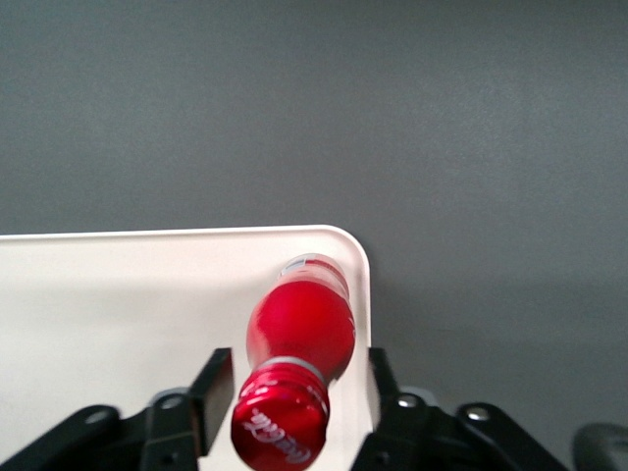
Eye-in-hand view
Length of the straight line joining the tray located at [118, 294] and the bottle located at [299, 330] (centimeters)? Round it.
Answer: The distance is about 21 cm.
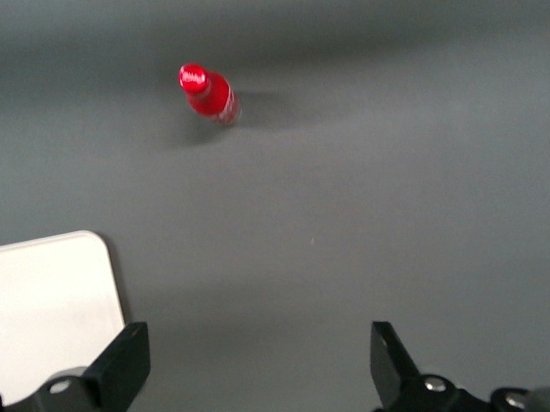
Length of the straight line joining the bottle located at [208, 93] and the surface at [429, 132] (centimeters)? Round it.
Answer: The distance is about 33 cm.
